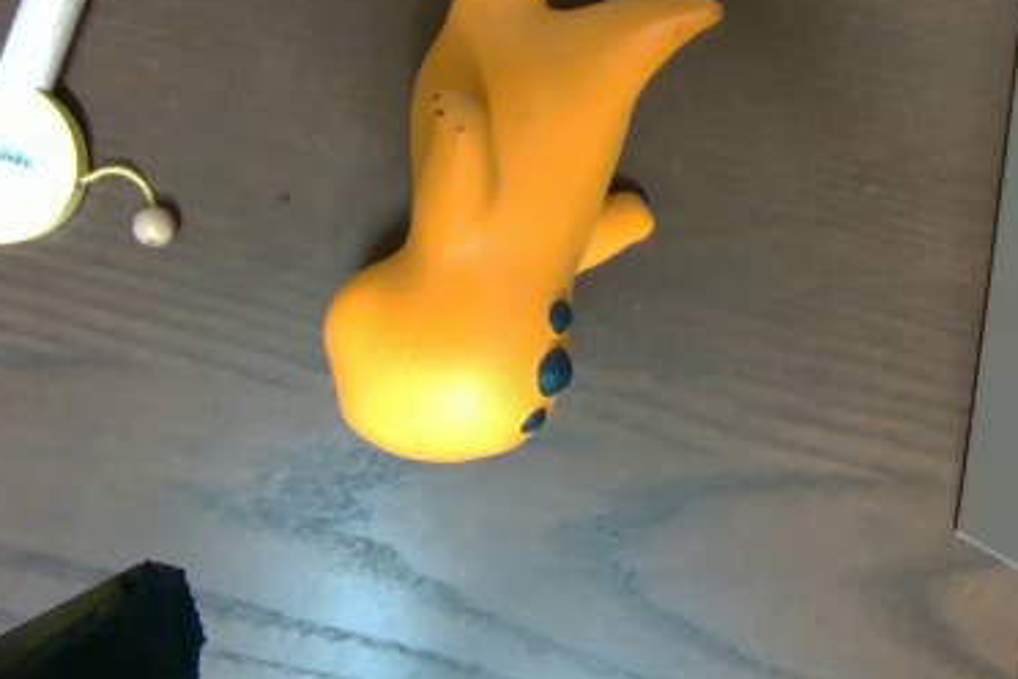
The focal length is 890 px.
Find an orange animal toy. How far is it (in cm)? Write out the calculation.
Location: (447, 329)
Endpoints: (420, 459), (587, 10)
Apparent span = √((587 - 420)² + (459 - 10)²) = 479 px
True span ≈ 12.8 cm
Depth = focal length · true span / apparent span = 890 · 12.8 / 479 = 23.8 cm
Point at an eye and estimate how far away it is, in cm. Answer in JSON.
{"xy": [556, 365], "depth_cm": 23.6}
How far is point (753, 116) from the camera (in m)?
0.301
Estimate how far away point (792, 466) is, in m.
0.307
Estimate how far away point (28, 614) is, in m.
0.276
